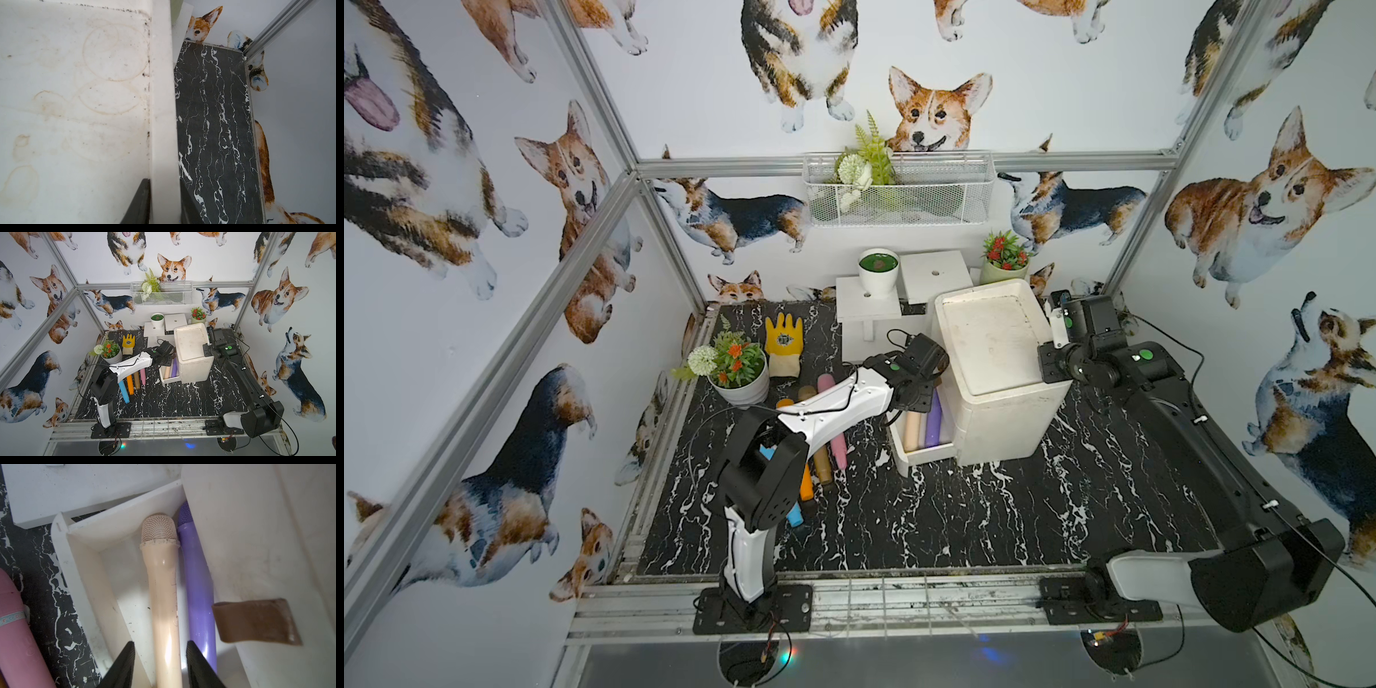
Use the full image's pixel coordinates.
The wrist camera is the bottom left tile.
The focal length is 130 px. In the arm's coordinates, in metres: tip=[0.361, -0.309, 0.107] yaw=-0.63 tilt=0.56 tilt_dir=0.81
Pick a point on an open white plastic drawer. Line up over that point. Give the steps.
Open white plastic drawer: pixel (75, 574)
Where the gripper would land: (158, 625)
Gap right in the image ≈ -0.075 m
Gap up in the image ≈ 0.054 m
Image right, in the arm's axes = (cos(yaw), sin(yaw)) = (cos(-0.63), sin(-0.63)) = (0.808, -0.589)
Image up, in the arm's axes = (-sin(yaw), cos(yaw)) = (0.589, 0.808)
Move = gap right × image right + gap up × image up = -0.075 × (0.808, -0.589) + 0.054 × (0.589, 0.808) = (-0.029, 0.088) m
New position = tip + move = (0.361, -0.309) + (-0.029, 0.088) = (0.332, -0.221) m
Distance to move = √((-0.029)² + 0.088²) = 0.093 m
Lined up before moving (within 0.02 m)? 0.093 ≥ 0.02, so no
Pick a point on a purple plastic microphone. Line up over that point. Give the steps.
Purple plastic microphone: pixel (198, 582)
Where the gripper would land: (158, 625)
Gap right in the image ≈ 0.047 m
Gap up in the image ≈ 0.047 m
Image right, in the arm's axes = (cos(yaw), sin(yaw)) = (cos(-0.63), sin(-0.63)) = (0.808, -0.589)
Image up, in the arm's axes = (-sin(yaw), cos(yaw)) = (0.589, 0.808)
Move = gap right × image right + gap up × image up = 0.047 × (0.808, -0.589) + 0.047 × (0.589, 0.808) = (0.066, 0.010) m
New position = tip + move = (0.361, -0.309) + (0.066, 0.010) = (0.427, -0.299) m
Distance to move = √(0.066² + 0.010²) = 0.067 m
Lined up before moving (within 0.02 m)? 0.067 ≥ 0.02, so no
